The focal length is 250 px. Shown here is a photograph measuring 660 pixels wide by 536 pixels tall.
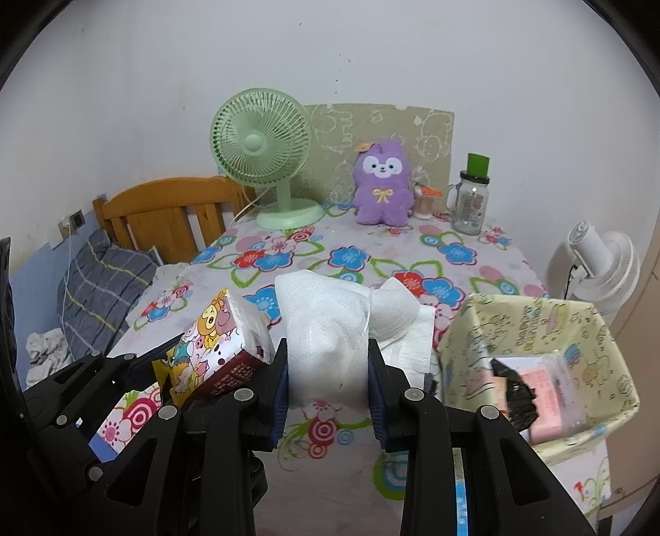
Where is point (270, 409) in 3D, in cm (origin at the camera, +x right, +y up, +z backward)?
(-1.8, -4.0, -7.2)

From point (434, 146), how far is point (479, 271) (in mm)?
359

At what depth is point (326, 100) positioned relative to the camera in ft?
1.740

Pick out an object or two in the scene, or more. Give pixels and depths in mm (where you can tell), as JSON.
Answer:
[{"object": "white paper towel pack", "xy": [330, 329], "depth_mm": 92}, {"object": "white fan", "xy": [598, 260]}, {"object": "yellow patterned fabric box", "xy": [528, 325], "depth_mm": 205}, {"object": "pink pack", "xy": [549, 395]}]

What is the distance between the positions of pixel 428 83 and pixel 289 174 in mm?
425

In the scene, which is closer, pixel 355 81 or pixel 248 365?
pixel 248 365

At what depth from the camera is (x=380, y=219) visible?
0.554 m

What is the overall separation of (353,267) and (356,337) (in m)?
0.343

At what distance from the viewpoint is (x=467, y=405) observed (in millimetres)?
154

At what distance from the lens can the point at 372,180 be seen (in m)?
0.533

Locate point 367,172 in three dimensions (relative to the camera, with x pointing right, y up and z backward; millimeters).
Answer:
(90, 251, -539)

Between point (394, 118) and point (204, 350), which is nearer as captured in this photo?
point (204, 350)

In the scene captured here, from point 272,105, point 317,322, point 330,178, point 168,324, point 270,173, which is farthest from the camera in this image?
point 330,178

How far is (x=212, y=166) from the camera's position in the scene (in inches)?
27.16

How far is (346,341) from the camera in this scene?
0.092 meters

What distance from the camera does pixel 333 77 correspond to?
0.487 m

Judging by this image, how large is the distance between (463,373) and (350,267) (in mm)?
282

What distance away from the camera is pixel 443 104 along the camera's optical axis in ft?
1.547
